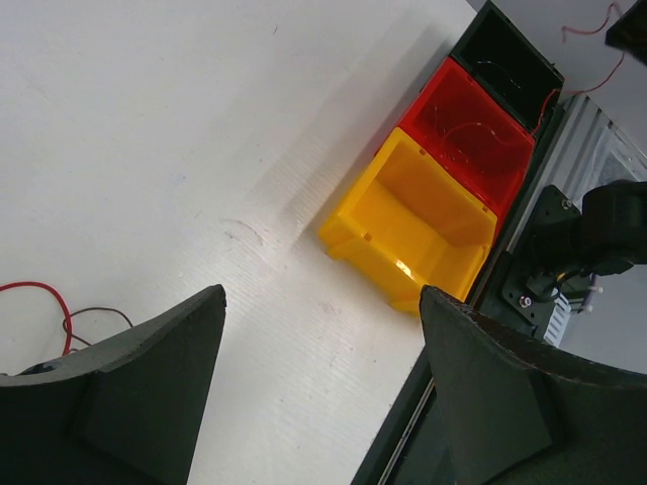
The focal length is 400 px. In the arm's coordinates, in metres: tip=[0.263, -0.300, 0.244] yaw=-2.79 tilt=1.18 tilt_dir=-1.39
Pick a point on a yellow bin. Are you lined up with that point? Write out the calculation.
Yellow bin: at (407, 224)
Going straight down, the gripper lands at: (226, 327)
Offset right in the image ~ 0.194 m
Offset up in the image ~ 0.119 m
Image right, in the arm's axes = (cos(yaw), sin(yaw)) = (cos(-2.79), sin(-2.79)) = (-0.939, -0.344)
Image up, in the arm's axes = (-sin(yaw), cos(yaw)) = (0.344, -0.939)
Move = offset right * image right + offset up * image up = 0.194 * (-0.939, -0.344) + 0.119 * (0.344, -0.939) = (-0.141, -0.178) m
Target = tip + move = (0.263, -0.300) + (-0.141, -0.178) = (0.122, -0.478) m
Distance to move = sqrt((-0.141)**2 + (-0.178)**2) = 0.227 m
Lined up (within 0.02 m)? 0.227 >= 0.02, so no
